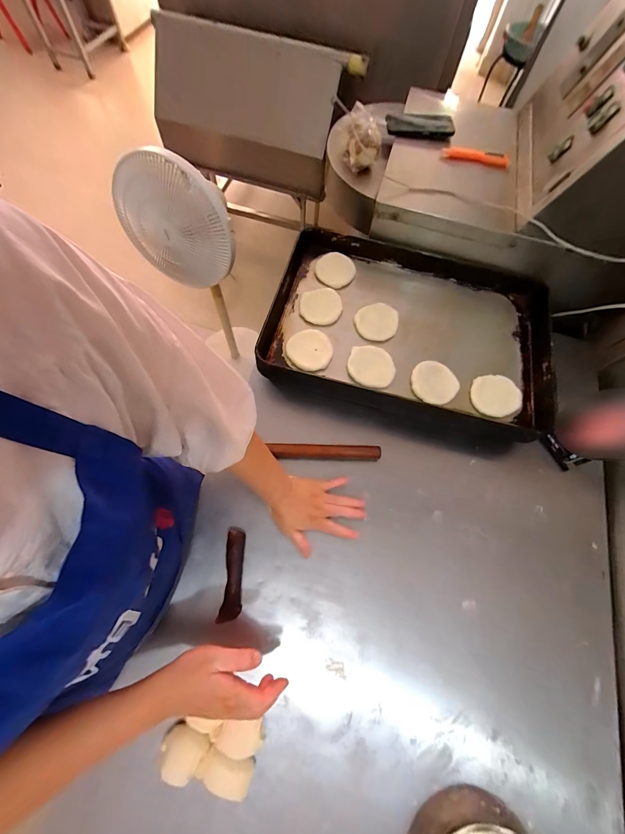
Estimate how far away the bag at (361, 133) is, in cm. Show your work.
Edge pixels: (360, 102), (355, 173)
Real size ≈ 16.6 cm
Size in pixels = √((360 - 355)² + (173 - 102)²) = 71 px
Focal length ≈ 320 px
Distance from the camera = focal length × real size / size in pixels = 320 × 16.6 / 71 = 74.8 cm
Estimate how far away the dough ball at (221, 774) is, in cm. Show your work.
Edge pixels: (197, 766), (250, 782)
Real size ≈ 7.9 cm
Size in pixels = √((250 - 197)² + (782 - 766)²) = 55 px
Distance from the camera = focal length × real size / size in pixels = 320 × 7.9 / 55 = 46.0 cm
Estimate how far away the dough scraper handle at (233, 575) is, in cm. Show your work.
Edge pixels: (238, 527), (225, 623)
Real size ≈ 16.6 cm
Size in pixels = √((238 - 225)² + (623 - 527)²) = 97 px
Distance from the camera = focal length × real size / size in pixels = 320 × 16.6 / 97 = 54.8 cm
